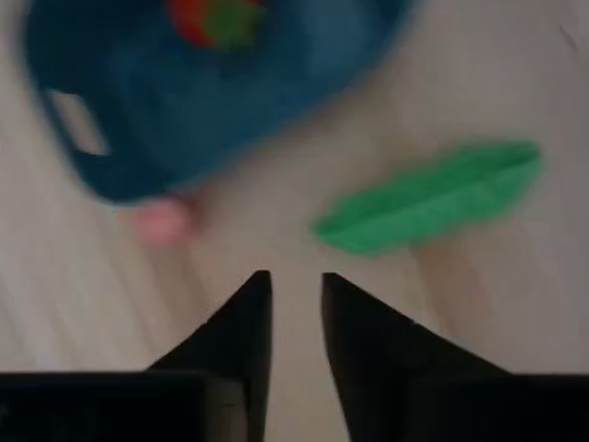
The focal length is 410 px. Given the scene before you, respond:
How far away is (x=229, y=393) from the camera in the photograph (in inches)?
1.70

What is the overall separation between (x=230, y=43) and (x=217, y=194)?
7.6 centimetres

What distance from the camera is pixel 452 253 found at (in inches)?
7.83

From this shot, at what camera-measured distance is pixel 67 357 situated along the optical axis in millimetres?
250

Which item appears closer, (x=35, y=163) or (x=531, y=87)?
(x=531, y=87)

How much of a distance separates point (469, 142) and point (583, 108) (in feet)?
0.150

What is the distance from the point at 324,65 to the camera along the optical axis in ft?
0.641

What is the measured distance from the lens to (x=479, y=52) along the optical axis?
0.612 feet

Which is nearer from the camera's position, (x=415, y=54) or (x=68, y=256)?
(x=415, y=54)

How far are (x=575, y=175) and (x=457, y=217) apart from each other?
0.052 meters

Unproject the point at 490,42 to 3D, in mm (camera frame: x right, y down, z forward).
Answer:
(86, -79, 185)

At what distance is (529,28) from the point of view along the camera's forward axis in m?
0.182

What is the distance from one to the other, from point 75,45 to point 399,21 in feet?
0.508

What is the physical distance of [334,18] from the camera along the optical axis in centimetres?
19.2

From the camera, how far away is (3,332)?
258mm

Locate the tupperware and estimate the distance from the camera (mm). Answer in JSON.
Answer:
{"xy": [220, 107], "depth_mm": 208}

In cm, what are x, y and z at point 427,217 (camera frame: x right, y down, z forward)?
(6.0, -0.1, 18.9)
